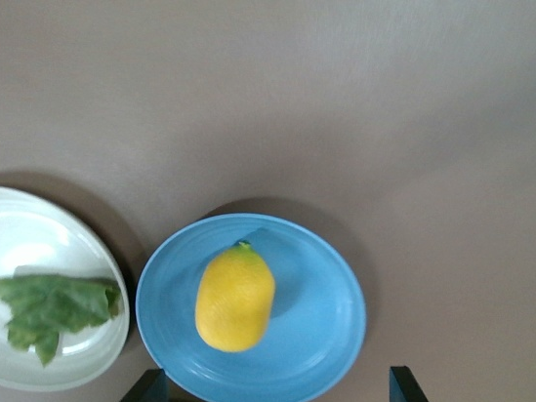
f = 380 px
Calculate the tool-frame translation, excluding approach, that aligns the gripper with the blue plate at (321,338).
29 mm to the right and 58 mm down
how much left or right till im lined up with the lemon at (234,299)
40 mm to the left
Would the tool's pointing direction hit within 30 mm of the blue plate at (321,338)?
no
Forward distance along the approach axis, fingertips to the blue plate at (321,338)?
roughly 185 mm
